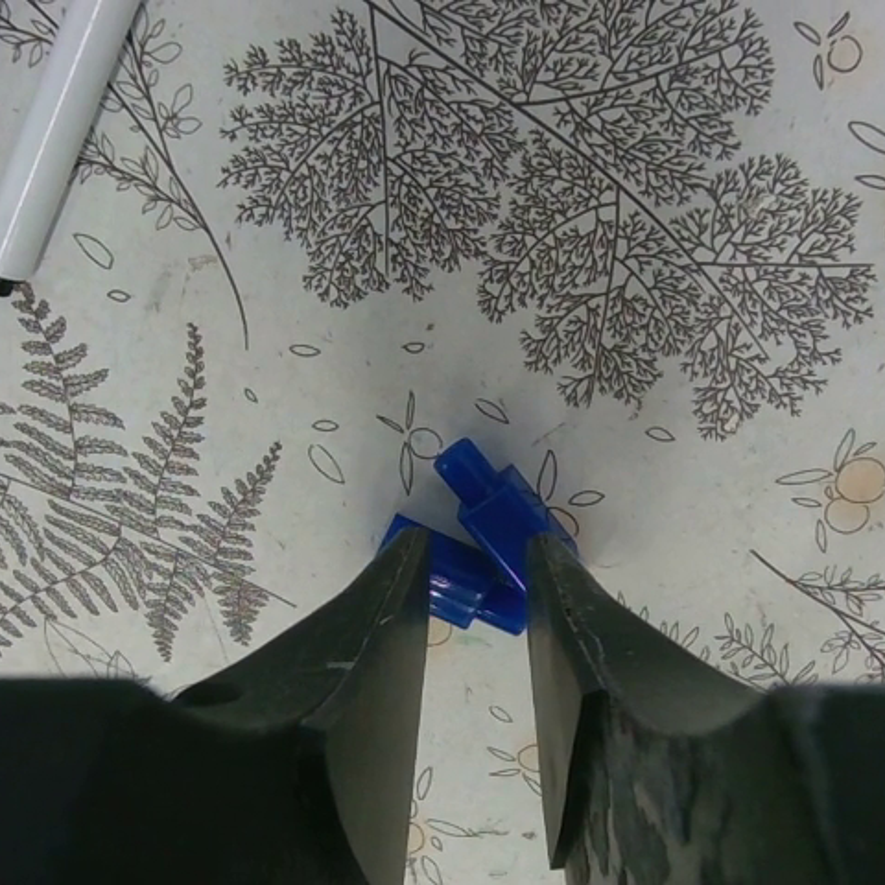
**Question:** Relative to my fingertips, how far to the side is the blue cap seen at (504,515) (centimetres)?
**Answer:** Right: 0.5 cm.

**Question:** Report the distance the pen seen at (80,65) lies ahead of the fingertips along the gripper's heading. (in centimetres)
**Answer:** 5.5 cm.

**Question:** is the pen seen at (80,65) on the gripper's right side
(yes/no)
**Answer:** No.

